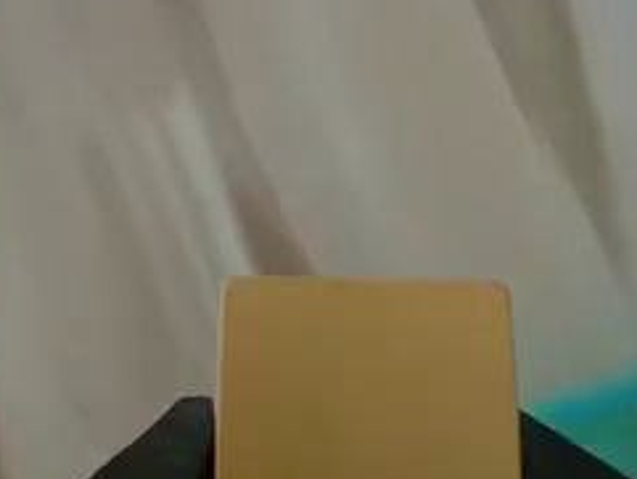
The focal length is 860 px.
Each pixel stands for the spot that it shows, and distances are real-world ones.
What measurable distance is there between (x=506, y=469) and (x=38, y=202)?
0.668 feet

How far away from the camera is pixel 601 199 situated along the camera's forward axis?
27.2 centimetres

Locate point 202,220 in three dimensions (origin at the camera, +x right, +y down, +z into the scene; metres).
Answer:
(-0.036, -0.005, 0.260)

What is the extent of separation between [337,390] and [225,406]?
0.011 m

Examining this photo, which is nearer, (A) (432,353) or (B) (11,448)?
(A) (432,353)

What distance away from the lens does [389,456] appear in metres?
0.083

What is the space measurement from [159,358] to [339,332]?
0.172 m

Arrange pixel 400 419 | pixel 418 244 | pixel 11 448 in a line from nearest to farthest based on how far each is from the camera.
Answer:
pixel 400 419 → pixel 11 448 → pixel 418 244

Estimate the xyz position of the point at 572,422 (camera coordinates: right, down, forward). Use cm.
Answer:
(7.5, 5.4, 25.6)

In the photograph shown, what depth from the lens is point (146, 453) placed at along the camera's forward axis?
85mm

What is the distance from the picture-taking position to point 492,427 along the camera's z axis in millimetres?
84

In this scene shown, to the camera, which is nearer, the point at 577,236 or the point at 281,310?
the point at 281,310

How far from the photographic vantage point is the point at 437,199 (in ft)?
0.877

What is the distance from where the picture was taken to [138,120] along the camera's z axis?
0.265 metres

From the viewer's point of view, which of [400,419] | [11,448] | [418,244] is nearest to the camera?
[400,419]

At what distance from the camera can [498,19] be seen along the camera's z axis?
0.281m

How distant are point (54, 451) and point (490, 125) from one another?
16.5cm

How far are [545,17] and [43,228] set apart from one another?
0.172 metres

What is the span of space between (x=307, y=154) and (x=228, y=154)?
24 mm

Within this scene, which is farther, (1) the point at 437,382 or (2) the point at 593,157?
(2) the point at 593,157

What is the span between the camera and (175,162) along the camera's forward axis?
26.3 cm

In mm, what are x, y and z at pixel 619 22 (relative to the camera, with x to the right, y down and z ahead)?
(96, -69, 285)

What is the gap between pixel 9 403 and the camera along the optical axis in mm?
243
